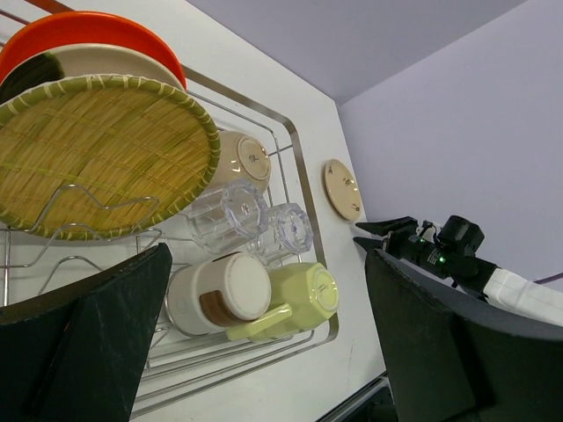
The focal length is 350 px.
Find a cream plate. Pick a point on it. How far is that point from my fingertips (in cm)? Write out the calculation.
Where the fingertips would meet: at (266, 254), depth ≈ 14.9 cm
Cream plate: at (340, 185), depth ≈ 82.3 cm
Forward = object depth − fingertip depth = 82.3 − 14.9 = 67.4 cm
Right of the fingertips ≈ 15.0 cm
Down from the fingertips ≈ -8.5 cm
Distance = √(forward² + right² + down²) = √(67.4² + 15.0² + (-8.5)²) = 69.6 cm
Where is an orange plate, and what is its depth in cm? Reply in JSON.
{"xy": [65, 28], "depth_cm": 24.6}
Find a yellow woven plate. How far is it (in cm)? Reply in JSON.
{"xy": [127, 138], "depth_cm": 26.5}
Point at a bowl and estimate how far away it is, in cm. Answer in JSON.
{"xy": [243, 160], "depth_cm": 42.1}
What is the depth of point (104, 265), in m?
0.34
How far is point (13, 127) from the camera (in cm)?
20.8
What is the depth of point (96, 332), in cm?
9.1
